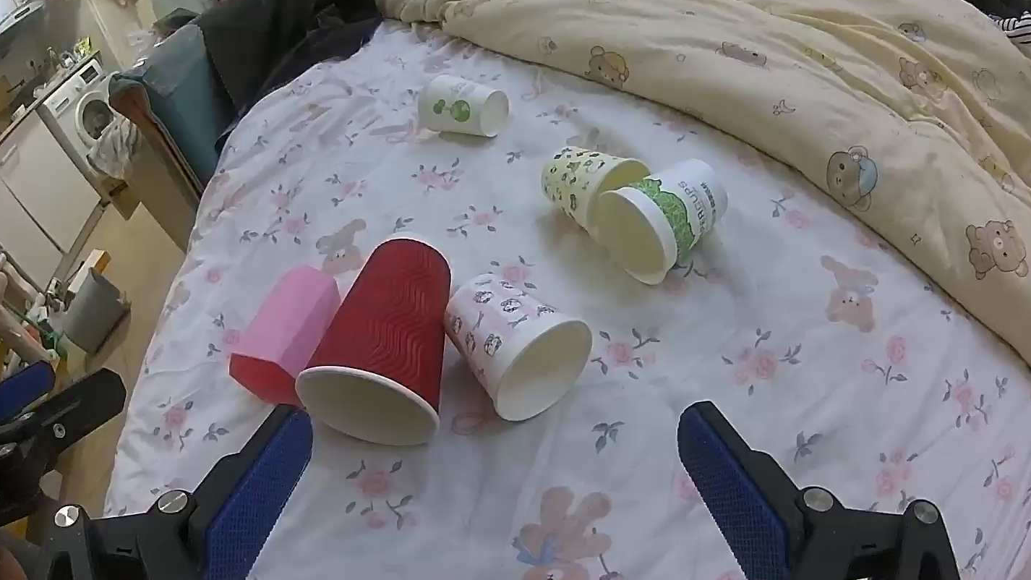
Who's closer to the camera, the pink cup at (285, 335) or the bed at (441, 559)?
Options: the pink cup | the bed
the bed
The white printed cup at (513, 342) — how long is it?
Options: 14.2 cm | 36.4 cm | 8.9 cm | 22.8 cm
8.9 cm
how wide the white printed cup at (513, 342) is?
Options: 12.5 cm | 5.8 cm
5.8 cm
What's the depth of the red cup at (383, 349) in this frame?
Options: 36.1 cm | 23.0 cm
23.0 cm
Length of the straight line joining the pink cup at (285, 335) and the white printed cup at (513, 342)?
Options: 24.5 cm | 15.4 cm
15.4 cm
